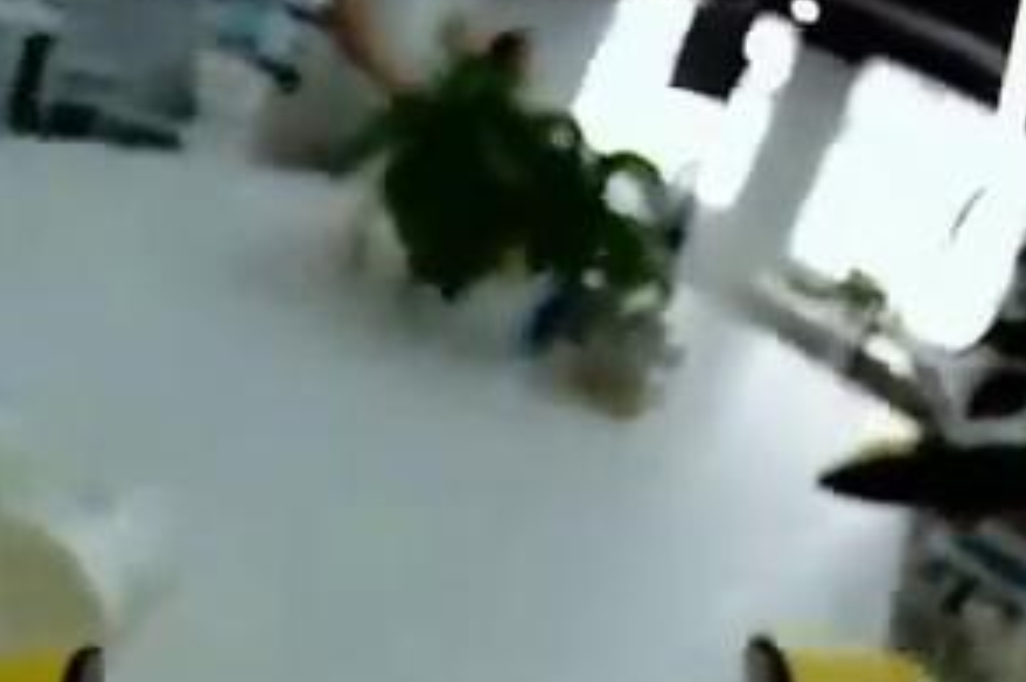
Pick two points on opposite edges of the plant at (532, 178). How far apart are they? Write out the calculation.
Real size ≈ 31.3 cm
Endpoints: (383, 178), (660, 178)
Size in the image = 660 - 383 = 277 px
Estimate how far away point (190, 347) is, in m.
0.59
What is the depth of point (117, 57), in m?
2.43
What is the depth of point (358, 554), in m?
0.43
